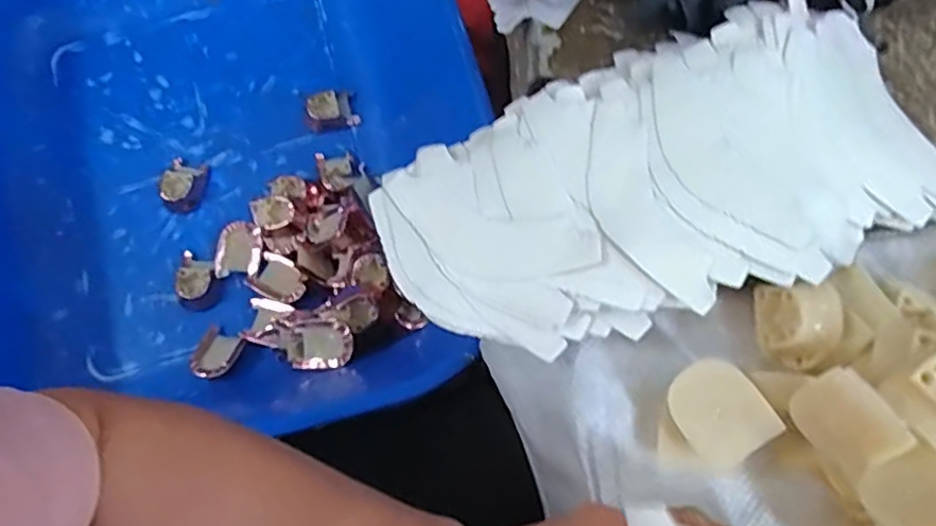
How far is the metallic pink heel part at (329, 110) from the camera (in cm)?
65.2
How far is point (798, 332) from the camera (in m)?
0.299
